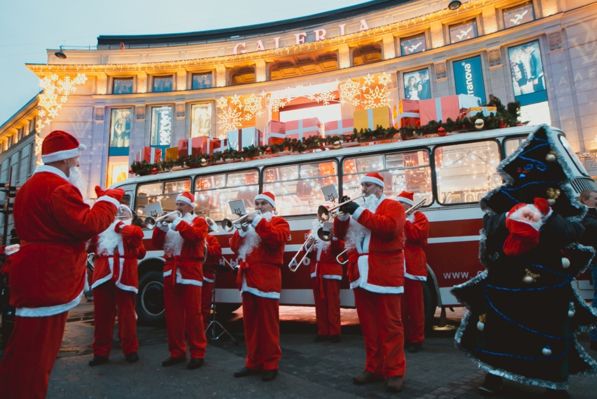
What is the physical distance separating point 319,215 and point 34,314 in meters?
2.50

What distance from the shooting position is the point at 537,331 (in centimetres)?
289

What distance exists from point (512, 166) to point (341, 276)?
141 inches

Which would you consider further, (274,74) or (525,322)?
(274,74)

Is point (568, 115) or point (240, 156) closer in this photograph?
point (240, 156)

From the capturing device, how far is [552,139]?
304 cm

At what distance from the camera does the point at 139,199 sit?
8.60m

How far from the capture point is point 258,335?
13.8ft

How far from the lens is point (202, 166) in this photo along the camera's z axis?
8.06m

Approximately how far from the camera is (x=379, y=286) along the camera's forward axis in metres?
3.60

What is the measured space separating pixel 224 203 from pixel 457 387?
214 inches

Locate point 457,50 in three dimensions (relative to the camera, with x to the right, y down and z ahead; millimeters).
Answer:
(8946, -8329, 20136)

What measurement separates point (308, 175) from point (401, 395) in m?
4.35

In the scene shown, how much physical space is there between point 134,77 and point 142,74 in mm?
603

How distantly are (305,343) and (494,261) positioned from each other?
3.54 meters

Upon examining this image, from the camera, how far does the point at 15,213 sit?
2.94 meters

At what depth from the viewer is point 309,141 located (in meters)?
7.19

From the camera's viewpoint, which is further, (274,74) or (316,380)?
(274,74)

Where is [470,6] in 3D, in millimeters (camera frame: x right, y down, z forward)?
(9570, -10651, 19899)

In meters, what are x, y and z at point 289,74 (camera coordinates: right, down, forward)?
(-0.51, -8.35, 24.76)

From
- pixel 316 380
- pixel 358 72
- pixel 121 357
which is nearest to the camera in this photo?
pixel 316 380

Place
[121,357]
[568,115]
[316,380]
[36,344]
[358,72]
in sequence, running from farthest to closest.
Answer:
[358,72], [568,115], [121,357], [316,380], [36,344]

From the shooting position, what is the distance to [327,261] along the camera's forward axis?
6.22 m
